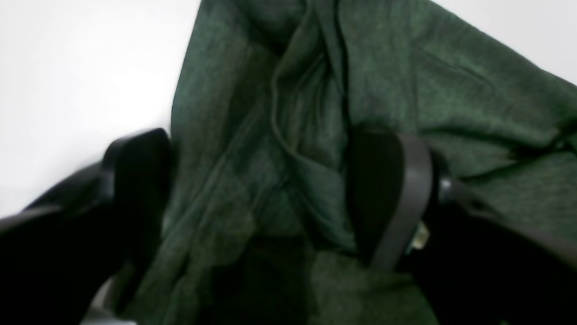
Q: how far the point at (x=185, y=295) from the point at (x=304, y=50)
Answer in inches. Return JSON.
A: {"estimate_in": 3.5}
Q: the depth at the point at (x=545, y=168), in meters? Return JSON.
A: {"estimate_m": 0.130}
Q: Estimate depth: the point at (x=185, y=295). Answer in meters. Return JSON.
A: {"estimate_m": 0.102}
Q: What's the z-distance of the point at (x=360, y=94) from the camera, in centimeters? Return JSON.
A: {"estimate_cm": 11.1}
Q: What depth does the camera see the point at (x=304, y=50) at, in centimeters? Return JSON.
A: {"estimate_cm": 11.0}
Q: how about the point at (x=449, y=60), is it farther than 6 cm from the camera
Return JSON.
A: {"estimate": true}
